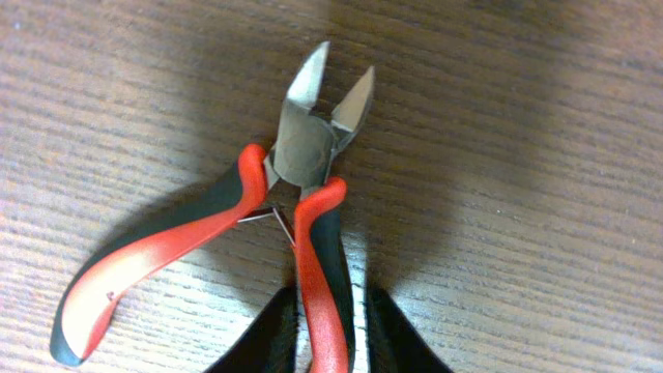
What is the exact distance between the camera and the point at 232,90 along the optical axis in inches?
3.06

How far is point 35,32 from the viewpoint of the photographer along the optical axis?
74 mm

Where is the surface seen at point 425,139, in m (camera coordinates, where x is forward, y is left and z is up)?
(0.081, -0.022, 0.011)

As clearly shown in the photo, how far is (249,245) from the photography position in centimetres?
9.1

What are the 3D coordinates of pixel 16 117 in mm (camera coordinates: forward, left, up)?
(80, 76, 17)

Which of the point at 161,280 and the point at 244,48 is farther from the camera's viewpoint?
the point at 161,280

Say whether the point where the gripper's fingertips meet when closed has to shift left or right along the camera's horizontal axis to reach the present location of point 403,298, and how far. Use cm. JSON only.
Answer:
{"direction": "right", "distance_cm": 2.1}

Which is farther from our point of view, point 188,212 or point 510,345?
point 510,345

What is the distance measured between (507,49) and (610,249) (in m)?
0.062

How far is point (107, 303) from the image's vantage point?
0.083 m

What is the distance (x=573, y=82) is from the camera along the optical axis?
7.6cm

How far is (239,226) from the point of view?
0.292ft

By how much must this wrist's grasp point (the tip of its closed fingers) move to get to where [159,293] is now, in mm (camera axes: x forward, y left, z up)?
(1, 50, 3)

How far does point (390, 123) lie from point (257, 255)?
5.0cm

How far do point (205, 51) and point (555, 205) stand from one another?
9.4 centimetres

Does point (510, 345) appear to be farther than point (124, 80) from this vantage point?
Yes

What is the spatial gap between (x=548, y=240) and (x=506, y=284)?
17 millimetres

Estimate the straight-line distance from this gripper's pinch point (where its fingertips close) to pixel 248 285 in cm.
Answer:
2.4

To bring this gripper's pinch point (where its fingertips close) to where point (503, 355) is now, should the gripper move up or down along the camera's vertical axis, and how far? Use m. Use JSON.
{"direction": "down", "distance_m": 0.019}

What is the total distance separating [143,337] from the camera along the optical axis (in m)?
0.102

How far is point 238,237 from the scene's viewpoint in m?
0.090

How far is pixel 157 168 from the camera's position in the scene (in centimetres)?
8.4

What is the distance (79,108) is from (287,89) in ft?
0.165

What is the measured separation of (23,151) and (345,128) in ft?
0.264

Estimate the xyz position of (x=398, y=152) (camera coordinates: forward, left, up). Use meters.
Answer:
(0.082, -0.016, 0.008)
